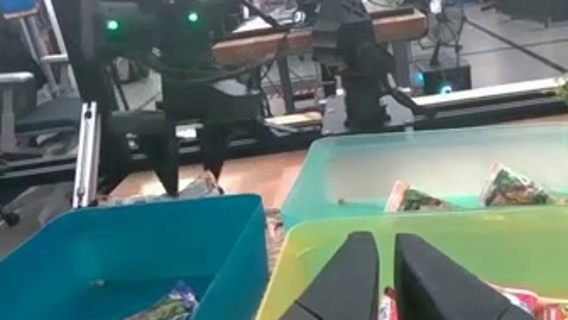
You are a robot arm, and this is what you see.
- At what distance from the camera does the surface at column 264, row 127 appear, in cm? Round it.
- about 79 cm
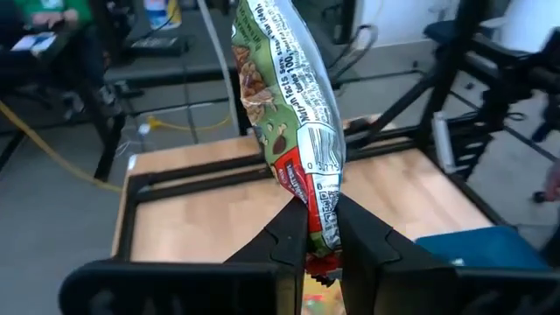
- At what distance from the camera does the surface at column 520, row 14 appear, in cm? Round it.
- about 215 cm
